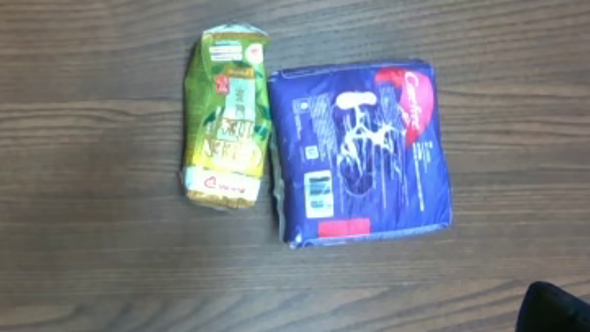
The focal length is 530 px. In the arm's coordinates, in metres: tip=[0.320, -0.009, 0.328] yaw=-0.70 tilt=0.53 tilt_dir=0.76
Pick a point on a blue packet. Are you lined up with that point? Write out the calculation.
Blue packet: pixel (362, 182)
Where the gripper would land: (199, 198)
Offset right in the picture: about 0.115 m
Offset up in the picture: about 0.014 m
Picture right, in the arm's axes = (cos(yaw), sin(yaw)) = (cos(-0.70), sin(-0.70)) = (0.765, -0.644)
Picture up, in the arm's axes = (-sin(yaw), cos(yaw)) = (0.644, 0.765)
Move = offset right * picture right + offset up * picture up = 0.115 * (0.765, -0.644) + 0.014 * (0.644, 0.765) = (0.097, -0.063) m
Goal = tip + move = (0.320, -0.009) + (0.097, -0.063) = (0.417, -0.072) m
Distance to move = sqrt(0.097^2 + (-0.063)^2) = 0.116 m
Lined up (within 0.02 m)? 0.116 >= 0.02, so no
